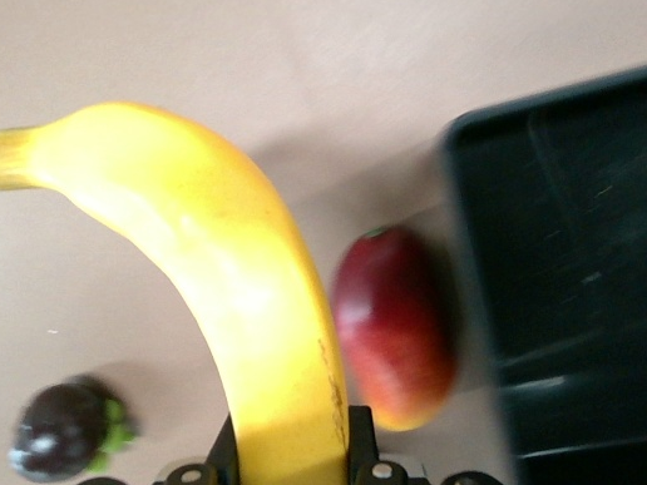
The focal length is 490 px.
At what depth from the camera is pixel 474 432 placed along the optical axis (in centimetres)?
31.6

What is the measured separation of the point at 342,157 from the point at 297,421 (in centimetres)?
18.1

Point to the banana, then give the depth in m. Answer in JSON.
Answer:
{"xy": [241, 308], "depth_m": 0.122}

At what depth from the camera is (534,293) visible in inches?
11.16

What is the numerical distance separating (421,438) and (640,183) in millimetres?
204

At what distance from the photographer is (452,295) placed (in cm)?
29.2

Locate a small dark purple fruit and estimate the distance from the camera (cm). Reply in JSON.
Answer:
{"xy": [62, 429], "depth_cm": 30.5}

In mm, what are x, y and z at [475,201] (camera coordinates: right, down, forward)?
(86, -23, 274)

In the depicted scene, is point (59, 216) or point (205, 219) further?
point (59, 216)

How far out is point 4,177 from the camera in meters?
0.132

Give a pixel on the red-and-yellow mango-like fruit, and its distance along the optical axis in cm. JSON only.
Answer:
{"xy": [393, 327], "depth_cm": 24.2}

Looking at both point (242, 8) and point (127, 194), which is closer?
point (127, 194)

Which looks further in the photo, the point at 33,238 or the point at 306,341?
the point at 33,238

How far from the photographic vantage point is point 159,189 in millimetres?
118

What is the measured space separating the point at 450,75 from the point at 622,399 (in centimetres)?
22.3

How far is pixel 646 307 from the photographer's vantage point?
27.7 cm

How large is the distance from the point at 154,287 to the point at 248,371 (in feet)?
0.701

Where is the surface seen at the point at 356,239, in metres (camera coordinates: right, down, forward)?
(0.018, -0.001, 0.266)

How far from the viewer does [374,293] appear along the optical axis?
9.57 inches

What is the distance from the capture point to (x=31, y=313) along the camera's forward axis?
1.106 feet
